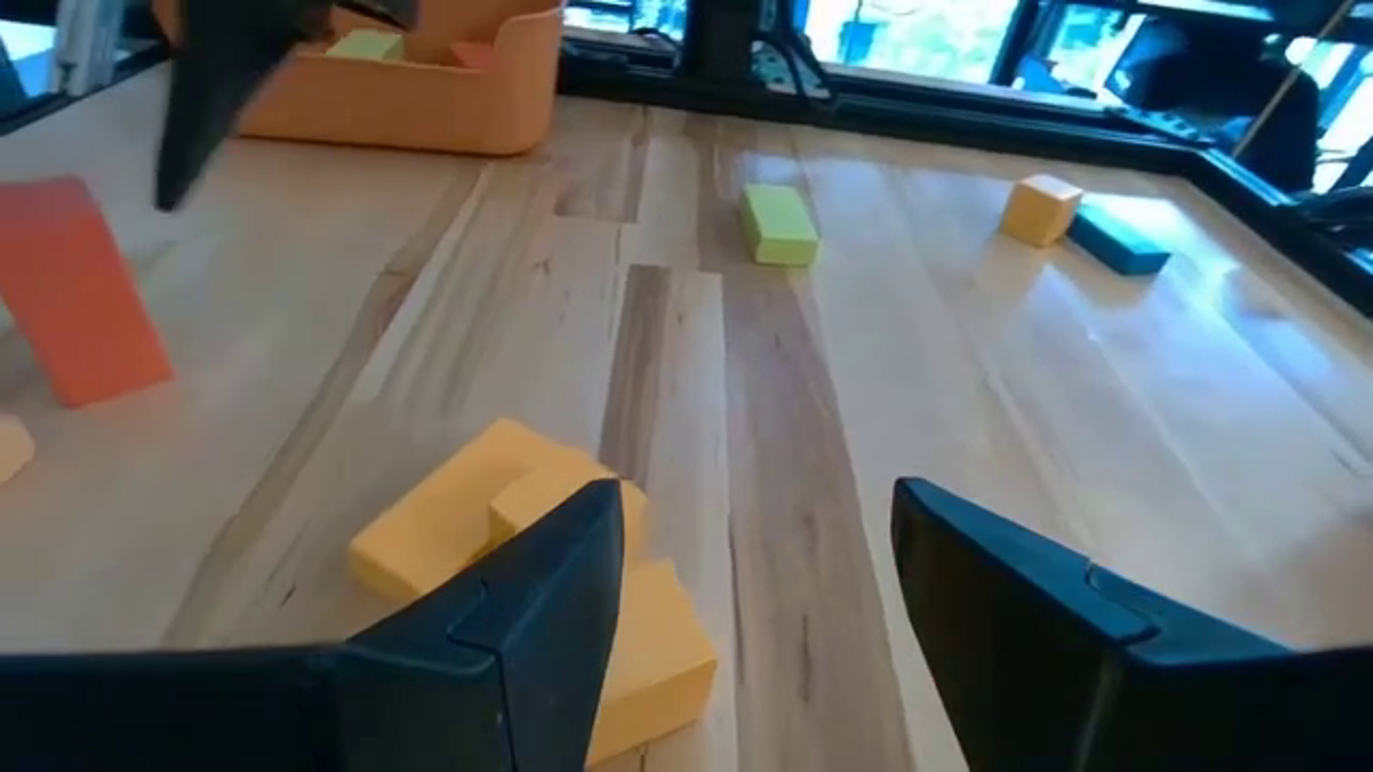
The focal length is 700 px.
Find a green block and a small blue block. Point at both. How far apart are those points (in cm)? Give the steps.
Green block: pixel (784, 239), depth ≈ 33.8 cm
Small blue block: pixel (1118, 245), depth ≈ 38.9 cm
Offset in the image plane ≈ 19.4 cm
Depth offset = 38.9 − 33.8 = 5.1 cm
Straight-line distance = √(offset in the image plane² + depth offset²) = √(19.4² + 5.1²) = 20.1 cm
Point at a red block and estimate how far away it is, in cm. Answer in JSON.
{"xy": [69, 290], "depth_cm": 20.0}
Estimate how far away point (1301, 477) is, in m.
0.274
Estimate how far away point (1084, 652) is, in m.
0.061
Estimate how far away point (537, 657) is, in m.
0.067
